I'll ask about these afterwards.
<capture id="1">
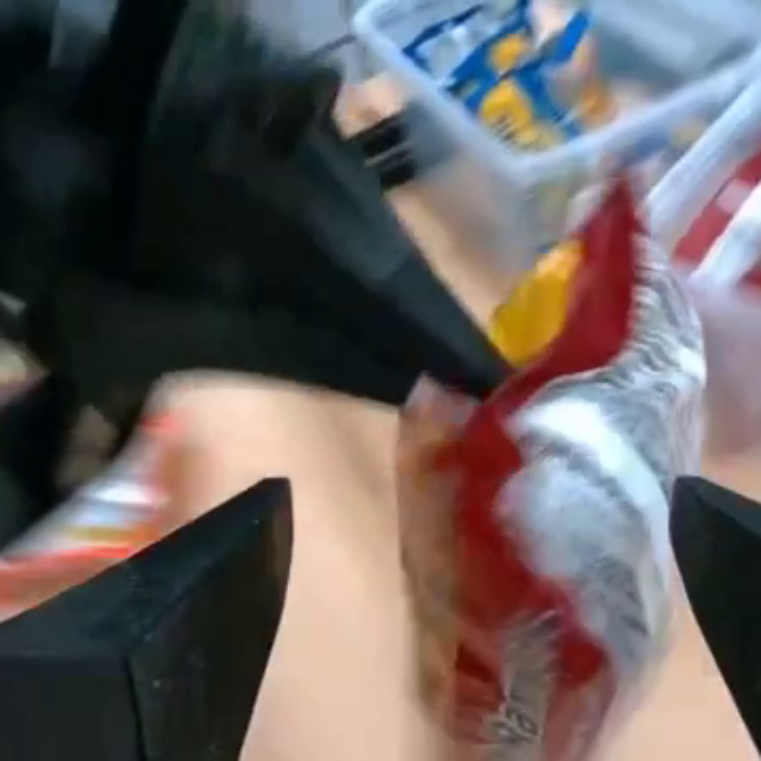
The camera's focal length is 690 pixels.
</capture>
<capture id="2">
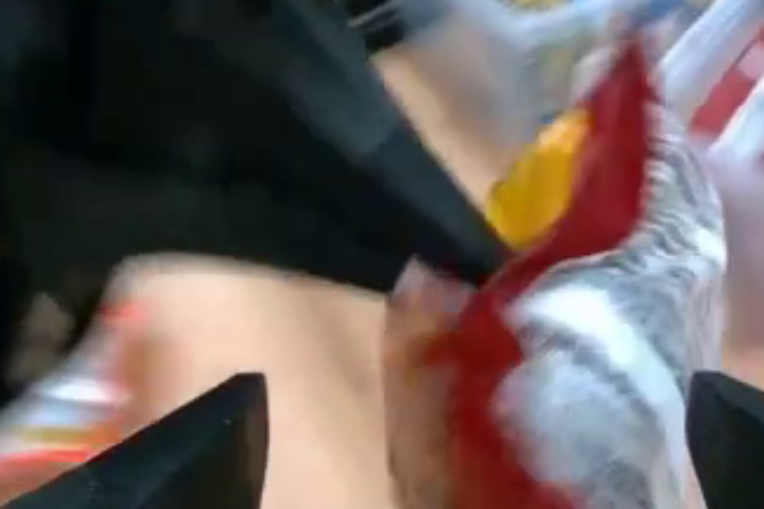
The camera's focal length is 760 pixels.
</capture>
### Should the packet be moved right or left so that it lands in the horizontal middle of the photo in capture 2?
left

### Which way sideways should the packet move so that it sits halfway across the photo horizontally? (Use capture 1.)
left

